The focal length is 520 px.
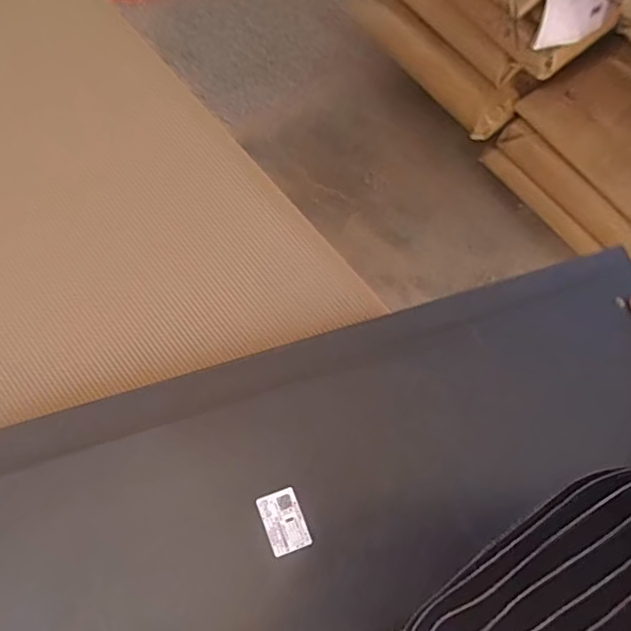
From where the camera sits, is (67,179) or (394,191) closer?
(67,179)

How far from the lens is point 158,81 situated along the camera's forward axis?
2.569 ft

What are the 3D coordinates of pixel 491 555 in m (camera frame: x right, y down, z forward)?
(0.104, 0.145, 0.306)

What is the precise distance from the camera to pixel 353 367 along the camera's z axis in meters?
0.61

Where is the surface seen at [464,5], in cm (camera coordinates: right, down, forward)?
(34.7, -73.0, 139.8)

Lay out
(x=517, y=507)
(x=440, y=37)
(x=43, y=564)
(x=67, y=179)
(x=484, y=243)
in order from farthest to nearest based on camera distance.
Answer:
(x=484, y=243) > (x=440, y=37) > (x=67, y=179) > (x=517, y=507) > (x=43, y=564)

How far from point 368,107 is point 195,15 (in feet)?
2.11

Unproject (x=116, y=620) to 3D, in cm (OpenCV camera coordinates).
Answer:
(-19.4, 30.0, 46.0)

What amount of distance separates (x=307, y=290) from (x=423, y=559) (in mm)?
411

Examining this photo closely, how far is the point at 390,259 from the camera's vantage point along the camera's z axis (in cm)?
164.7

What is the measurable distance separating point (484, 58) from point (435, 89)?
0.14 metres

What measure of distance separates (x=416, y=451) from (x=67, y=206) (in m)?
0.66

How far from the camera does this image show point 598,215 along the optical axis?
1422mm

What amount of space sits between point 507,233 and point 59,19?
4.356ft

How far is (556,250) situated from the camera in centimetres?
164.4

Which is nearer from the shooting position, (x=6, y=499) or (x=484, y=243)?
(x=6, y=499)

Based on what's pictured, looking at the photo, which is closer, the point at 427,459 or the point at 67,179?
the point at 427,459

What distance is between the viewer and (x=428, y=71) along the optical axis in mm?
1527

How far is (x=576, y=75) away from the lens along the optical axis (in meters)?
1.45

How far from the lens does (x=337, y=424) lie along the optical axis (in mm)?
574

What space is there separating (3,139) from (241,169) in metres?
0.36

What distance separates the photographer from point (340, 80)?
177.1 cm

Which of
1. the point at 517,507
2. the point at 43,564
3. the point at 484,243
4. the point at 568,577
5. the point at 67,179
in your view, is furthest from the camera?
the point at 484,243
